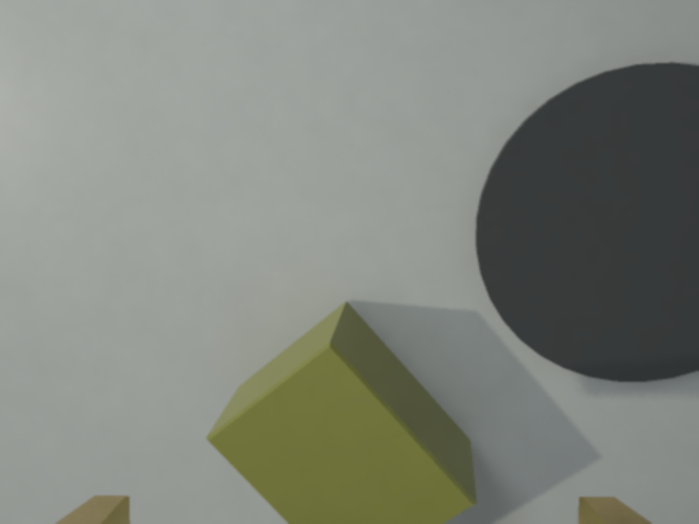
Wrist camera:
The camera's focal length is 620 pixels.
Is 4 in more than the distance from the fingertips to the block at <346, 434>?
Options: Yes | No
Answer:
Yes
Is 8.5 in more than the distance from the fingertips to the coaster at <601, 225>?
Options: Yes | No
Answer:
Yes
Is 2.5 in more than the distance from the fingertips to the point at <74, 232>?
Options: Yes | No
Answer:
No
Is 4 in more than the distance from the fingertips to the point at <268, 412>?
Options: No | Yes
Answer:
Yes
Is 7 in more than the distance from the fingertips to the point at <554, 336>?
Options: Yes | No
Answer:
Yes
